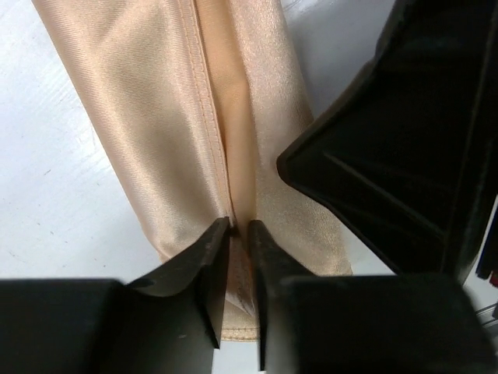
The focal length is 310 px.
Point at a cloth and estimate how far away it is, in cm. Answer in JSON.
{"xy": [189, 86], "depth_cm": 13.5}
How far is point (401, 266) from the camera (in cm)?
9.0
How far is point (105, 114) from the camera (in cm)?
13.8
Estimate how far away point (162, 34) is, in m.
0.13
